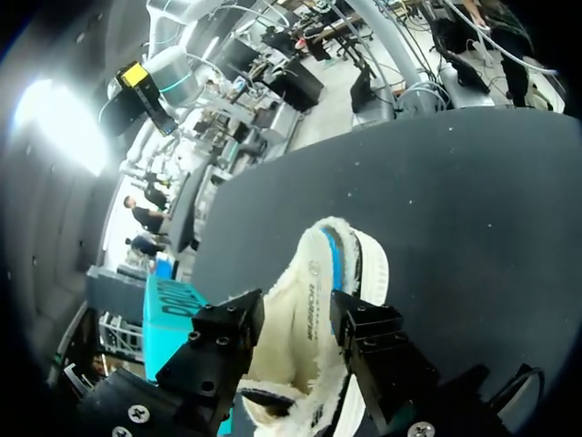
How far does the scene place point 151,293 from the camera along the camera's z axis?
29.4 cm

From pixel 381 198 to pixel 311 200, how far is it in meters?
0.10

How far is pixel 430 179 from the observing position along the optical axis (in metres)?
0.15

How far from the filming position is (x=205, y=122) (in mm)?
2858

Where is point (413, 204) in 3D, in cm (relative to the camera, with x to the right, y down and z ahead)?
(11.0, -1.8, 15.7)

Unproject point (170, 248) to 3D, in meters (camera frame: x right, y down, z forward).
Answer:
(-1.021, 0.206, 1.313)

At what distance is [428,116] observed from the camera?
16.2 cm

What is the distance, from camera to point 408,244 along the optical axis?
0.15 meters

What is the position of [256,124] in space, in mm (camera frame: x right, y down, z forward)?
(-392, -990, 1710)

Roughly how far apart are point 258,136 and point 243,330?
238.8 cm

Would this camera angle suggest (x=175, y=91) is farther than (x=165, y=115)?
Yes

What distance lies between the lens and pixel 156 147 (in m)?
1.59

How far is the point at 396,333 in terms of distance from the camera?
0.07 m

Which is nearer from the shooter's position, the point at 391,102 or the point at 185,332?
the point at 185,332

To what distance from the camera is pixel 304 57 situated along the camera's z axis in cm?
282.0

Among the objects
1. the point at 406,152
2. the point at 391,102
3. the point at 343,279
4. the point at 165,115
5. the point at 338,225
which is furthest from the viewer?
the point at 391,102

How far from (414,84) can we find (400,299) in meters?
0.94

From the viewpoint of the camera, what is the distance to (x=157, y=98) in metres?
0.20

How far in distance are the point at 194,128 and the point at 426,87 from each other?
3.52 meters

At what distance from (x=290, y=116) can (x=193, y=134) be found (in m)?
2.19

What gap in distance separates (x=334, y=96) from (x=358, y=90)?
1.12 meters

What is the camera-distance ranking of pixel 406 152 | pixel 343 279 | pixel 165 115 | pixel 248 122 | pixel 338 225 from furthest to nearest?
1. pixel 248 122
2. pixel 165 115
3. pixel 406 152
4. pixel 338 225
5. pixel 343 279
